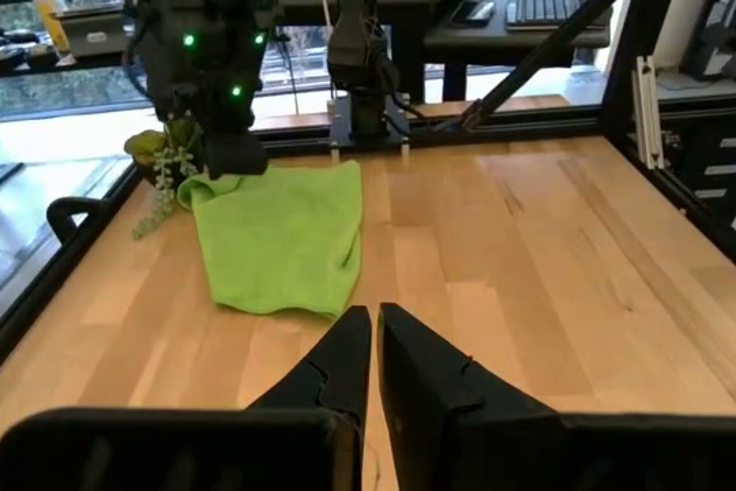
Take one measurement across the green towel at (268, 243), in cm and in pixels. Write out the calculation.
True span ≈ 18.0 cm
Opposite edges: (201, 248), (360, 237)
Span in the image = √((360 - 201)² + (248 - 237)²) = 159 px
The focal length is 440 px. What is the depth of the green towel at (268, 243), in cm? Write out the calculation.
Distance from the camera = focal length · true span / span in the image = 440 · 18.0 / 159 = 49.8 cm
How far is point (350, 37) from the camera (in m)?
0.591
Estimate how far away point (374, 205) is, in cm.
55.3
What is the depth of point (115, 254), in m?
0.527
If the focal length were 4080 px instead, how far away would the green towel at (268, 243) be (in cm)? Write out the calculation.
Distance from the camera = focal length · true span / span in the image = 4080 · 18.0 / 159 = 461.9 cm
